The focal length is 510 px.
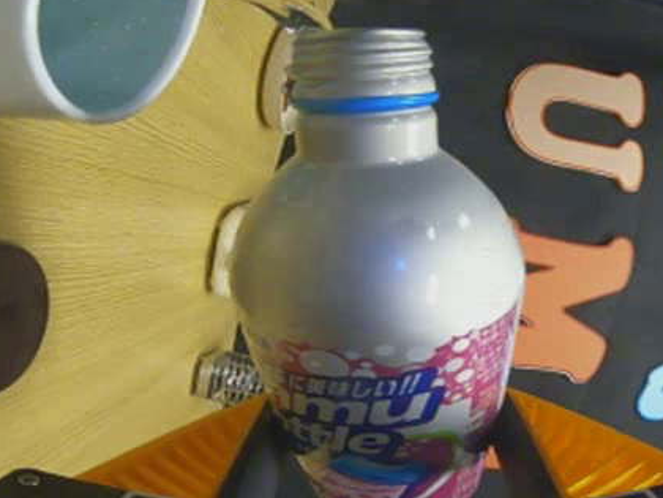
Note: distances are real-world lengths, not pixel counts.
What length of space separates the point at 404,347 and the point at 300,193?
0.038 metres

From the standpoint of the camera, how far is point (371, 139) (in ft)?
0.293

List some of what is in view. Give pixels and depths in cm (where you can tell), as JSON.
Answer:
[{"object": "white cup", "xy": [16, 5]}, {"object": "bottle", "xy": [376, 274], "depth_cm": 8.8}]

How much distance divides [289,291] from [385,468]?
62 mm

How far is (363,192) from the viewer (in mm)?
91

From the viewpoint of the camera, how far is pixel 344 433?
0.110 metres

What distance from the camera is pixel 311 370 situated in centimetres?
10.1

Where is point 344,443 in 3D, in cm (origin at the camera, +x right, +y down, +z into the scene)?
(0.2, 5.3, 11.3)

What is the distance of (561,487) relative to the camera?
0.084 meters

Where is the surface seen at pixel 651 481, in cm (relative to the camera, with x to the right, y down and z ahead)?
(6.4, 5.8, 7.9)

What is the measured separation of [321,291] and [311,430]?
0.049 metres

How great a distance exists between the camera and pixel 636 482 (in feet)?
0.260

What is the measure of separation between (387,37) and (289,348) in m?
0.070

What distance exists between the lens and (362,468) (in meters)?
0.118

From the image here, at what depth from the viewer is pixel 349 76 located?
3.30 inches
